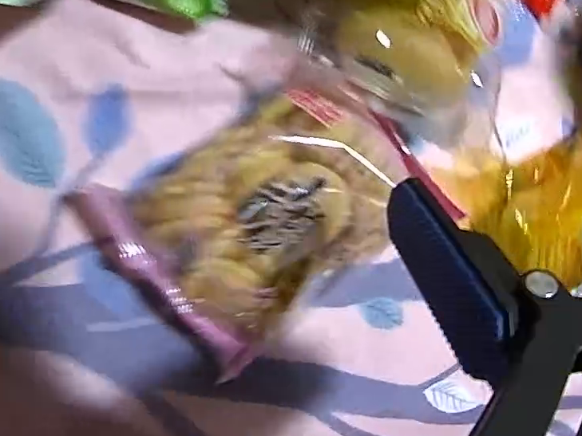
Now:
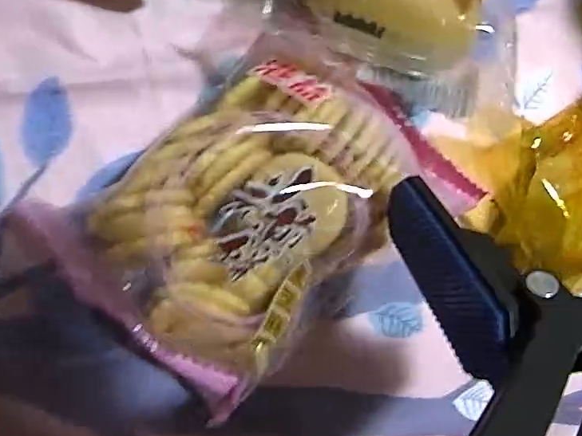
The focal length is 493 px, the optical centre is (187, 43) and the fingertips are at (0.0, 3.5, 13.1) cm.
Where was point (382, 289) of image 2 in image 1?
[371, 284]
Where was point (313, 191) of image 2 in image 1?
[324, 195]
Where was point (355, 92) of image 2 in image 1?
[366, 119]
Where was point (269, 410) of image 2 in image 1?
[269, 378]
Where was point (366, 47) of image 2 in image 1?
[379, 84]
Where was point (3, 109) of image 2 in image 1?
[70, 106]
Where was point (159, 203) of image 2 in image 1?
[200, 193]
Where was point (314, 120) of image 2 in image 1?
[331, 138]
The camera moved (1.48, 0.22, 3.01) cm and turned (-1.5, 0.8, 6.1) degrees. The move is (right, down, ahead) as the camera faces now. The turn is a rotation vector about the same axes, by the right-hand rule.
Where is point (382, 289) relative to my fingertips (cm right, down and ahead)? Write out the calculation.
Same point in image 1: (371, 284)
Lens distortion: noticeable, but triangulation still works here
Corrected for the turn = (371, 284) rotated by (1.5, -0.8, -6.1) degrees = (385, 247)
Parallax in y = 247 − 289 = -42 px
Pixels from centre = 247 − 43 = 204 px
Depth = (focal length × move down − pixels from centre × move ahead) / parallax = (493 × 0.22 − 204 × 3.01) / (-42) = (108.46 − 614.04) / (-42) = -505.58 / (-42) = 12.0 cm
Right of the camera ≈ 5.6 cm
Down from the camera ≈ 7.1 cm
Offset = (right, down, depth) − fingertips = (5.6, 7.1, 12.0) − (0.0, 3.5, 13.1) = (5.6, 3.6, -1.1) cm
Between the fingers? no
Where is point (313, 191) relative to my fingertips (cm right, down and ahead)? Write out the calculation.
Same point in image 1: (324, 195)
Lens distortion: too large to triangulate
Depth by eye ≈ 11.0 cm
Right of the camera ≈ 3.0 cm
Down from the camera ≈ 3.5 cm
Offset = (right, down, depth) − fingertips = (3.0, 3.5, 11.0) − (0.0, 3.5, 13.1) = (3.0, 0.0, -2.1) cm
Between the fingers? maybe
